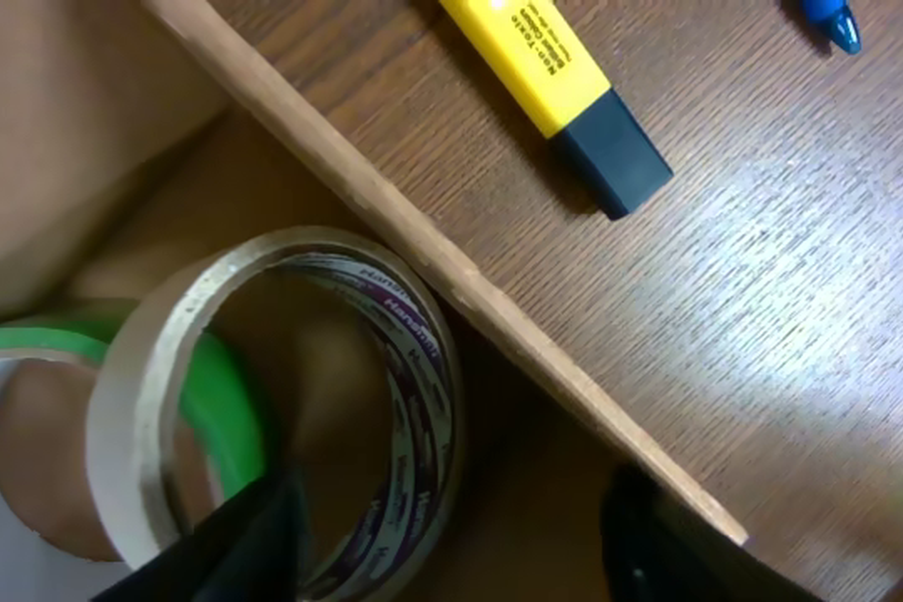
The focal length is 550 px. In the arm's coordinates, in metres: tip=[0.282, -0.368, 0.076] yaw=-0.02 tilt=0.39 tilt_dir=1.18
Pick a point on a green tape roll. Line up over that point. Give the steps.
Green tape roll: pixel (27, 341)
Spot straight below the gripper: (426, 393)
Gap right in the image ≈ -0.092 m
Gap up in the image ≈ 0.021 m
Image right, in the arm's axes = (cos(yaw), sin(yaw)) = (cos(-0.02), sin(-0.02)) = (1.000, -0.020)
Image up, in the arm's axes = (-sin(yaw), cos(yaw)) = (0.020, 1.000)
Move = gap right · image right + gap up · image up = -0.092 · (1.000, -0.020) + 0.021 · (0.020, 1.000) = (-0.092, 0.023) m
Goal = tip + move = (0.282, -0.368) + (-0.092, 0.023) = (0.190, -0.345) m
Distance to move = √((-0.092)² + 0.023²) = 0.095 m
Lined up to begin with (within 0.02 m)? 0.095 ≥ 0.02, so no
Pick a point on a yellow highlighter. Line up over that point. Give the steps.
Yellow highlighter: pixel (554, 84)
Spot straight below the gripper: (426, 393)
Gap right in the image ≈ 0.037 m
Gap up in the image ≈ 0.092 m
Image right, in the arm's axes = (cos(yaw), sin(yaw)) = (cos(-0.02), sin(-0.02)) = (1.000, -0.020)
Image up, in the arm's axes = (-sin(yaw), cos(yaw)) = (0.020, 1.000)
Move = gap right · image right + gap up · image up = 0.037 · (1.000, -0.020) + 0.092 · (0.020, 1.000) = (0.039, 0.091) m
Goal = tip + move = (0.282, -0.368) + (0.039, 0.091) = (0.321, -0.277) m
Distance to move = √(0.039² + 0.091²) = 0.099 m
Lined up to begin with (within 0.02 m)? 0.099 ≥ 0.02, so no
